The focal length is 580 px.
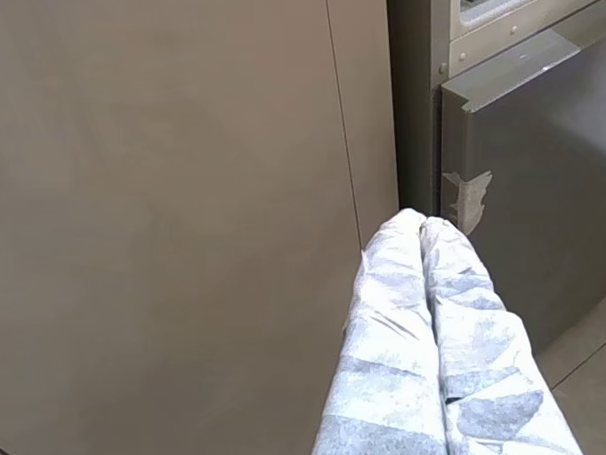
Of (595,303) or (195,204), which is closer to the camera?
(195,204)

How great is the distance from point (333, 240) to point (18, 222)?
0.36m

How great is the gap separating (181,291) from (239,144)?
0.18m

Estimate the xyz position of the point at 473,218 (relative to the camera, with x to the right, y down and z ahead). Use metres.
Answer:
(0.218, -0.013, 0.722)

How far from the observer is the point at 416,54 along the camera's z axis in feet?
2.08

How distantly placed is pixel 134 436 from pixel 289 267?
28.7 centimetres

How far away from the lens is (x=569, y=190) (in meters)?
0.84

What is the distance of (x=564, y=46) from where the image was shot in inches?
25.90

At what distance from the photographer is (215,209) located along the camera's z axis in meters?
0.60

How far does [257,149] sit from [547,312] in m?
0.79

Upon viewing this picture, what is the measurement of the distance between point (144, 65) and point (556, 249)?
2.425 ft

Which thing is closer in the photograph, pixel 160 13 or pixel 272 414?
pixel 160 13

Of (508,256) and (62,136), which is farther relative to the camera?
(508,256)

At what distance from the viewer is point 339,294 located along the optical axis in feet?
2.66

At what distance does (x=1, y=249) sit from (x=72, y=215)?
0.196ft

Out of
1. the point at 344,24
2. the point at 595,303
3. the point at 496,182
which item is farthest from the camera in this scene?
the point at 595,303

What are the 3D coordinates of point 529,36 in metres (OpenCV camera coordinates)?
(0.271, -0.229, 0.682)

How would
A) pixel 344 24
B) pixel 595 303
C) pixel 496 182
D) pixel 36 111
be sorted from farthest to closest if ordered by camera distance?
pixel 595 303 > pixel 496 182 > pixel 344 24 > pixel 36 111

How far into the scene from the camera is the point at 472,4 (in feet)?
2.10

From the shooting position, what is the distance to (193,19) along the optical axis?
1.569ft

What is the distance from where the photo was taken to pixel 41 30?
42.5 cm

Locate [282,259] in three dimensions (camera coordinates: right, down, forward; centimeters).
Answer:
(-2.3, 3.8, 70.2)

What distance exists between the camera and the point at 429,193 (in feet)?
2.48
